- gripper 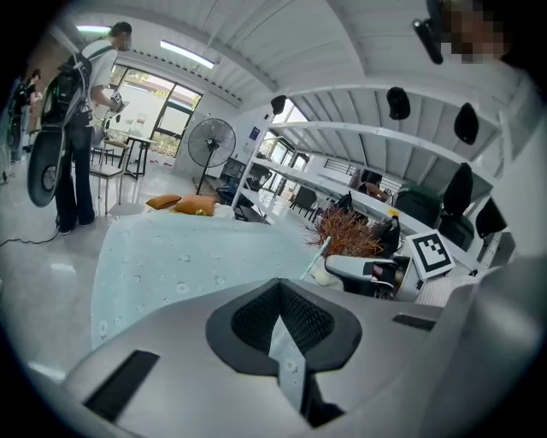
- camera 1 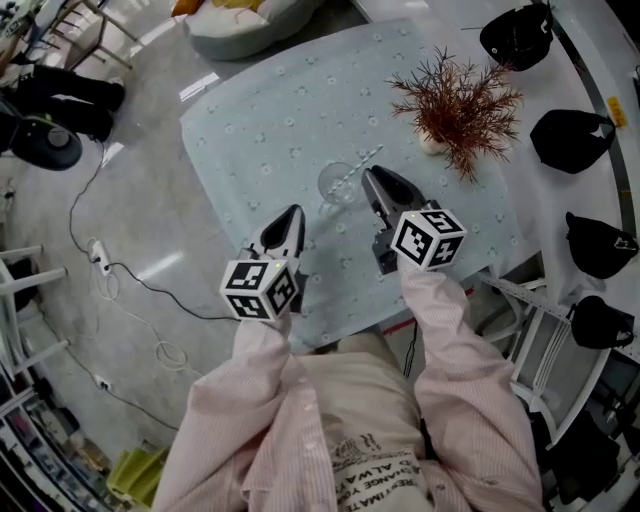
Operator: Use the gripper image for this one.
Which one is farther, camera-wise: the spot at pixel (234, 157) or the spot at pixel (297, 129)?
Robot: The spot at pixel (234, 157).
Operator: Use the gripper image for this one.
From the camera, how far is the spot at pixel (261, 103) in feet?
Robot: 8.8ft.
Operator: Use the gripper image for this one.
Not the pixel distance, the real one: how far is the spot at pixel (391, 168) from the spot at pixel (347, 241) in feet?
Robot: 3.4ft.
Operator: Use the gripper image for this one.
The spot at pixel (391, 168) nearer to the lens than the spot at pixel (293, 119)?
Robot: Yes.
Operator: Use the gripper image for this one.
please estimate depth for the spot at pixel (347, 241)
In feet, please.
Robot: 1.1ft.
